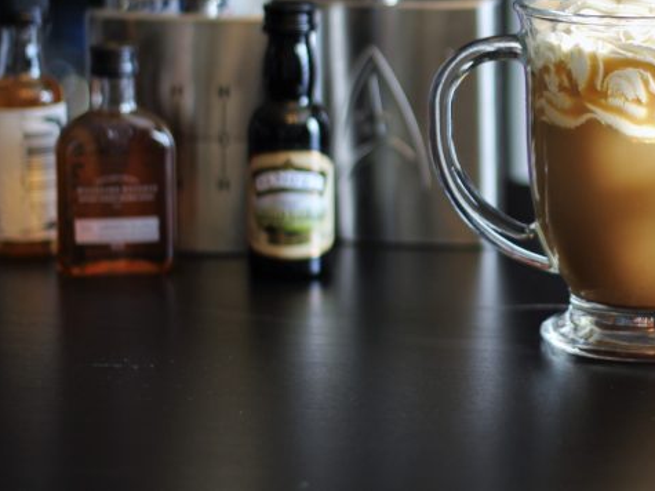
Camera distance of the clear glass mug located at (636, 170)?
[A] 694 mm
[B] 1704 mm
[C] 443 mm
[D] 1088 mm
D
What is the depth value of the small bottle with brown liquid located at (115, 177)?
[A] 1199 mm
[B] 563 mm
A
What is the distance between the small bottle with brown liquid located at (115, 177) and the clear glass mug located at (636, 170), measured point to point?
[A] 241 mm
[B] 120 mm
A
